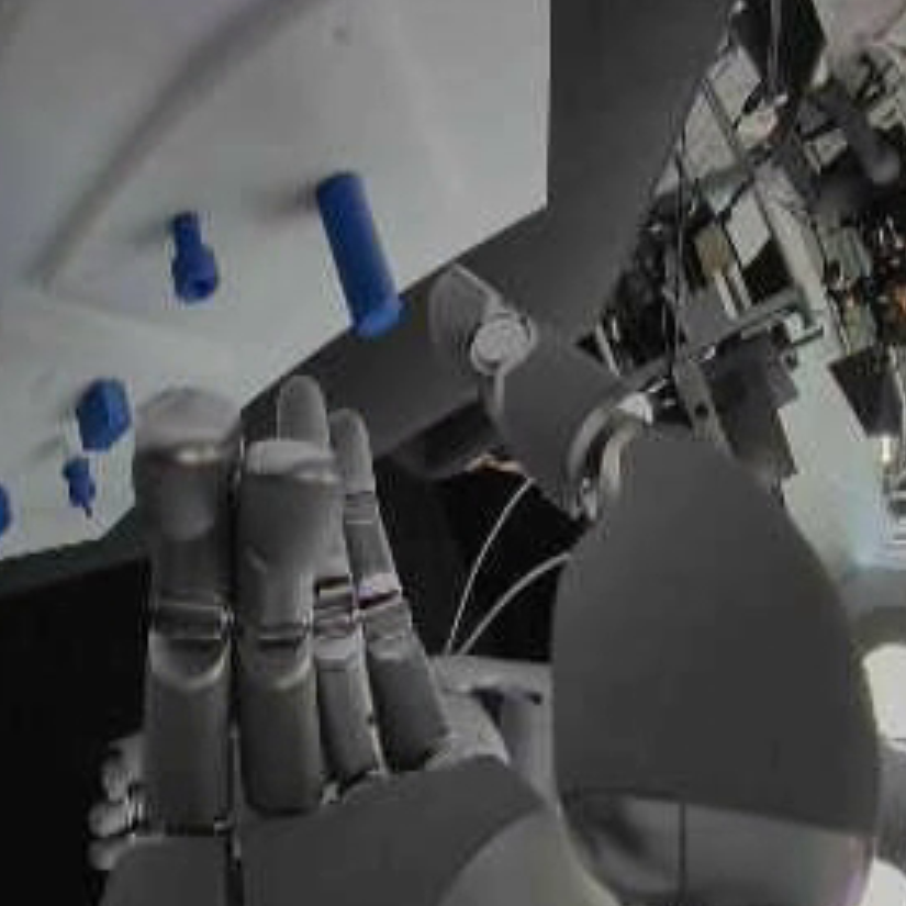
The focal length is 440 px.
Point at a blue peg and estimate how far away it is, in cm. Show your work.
Position in the image: (360, 255)
Edges: (335, 174), (382, 332)
Span in the image = √((382 − 335)² + (332 − 174)²) = 165 px
Real span ≈ 4.5 cm
Distance from the camera = focal length × real span / span in the image = 440 × 4.5 / 165 = 12.0 cm
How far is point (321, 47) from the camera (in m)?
0.080
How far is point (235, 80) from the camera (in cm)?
7.6
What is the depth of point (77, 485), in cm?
15.7
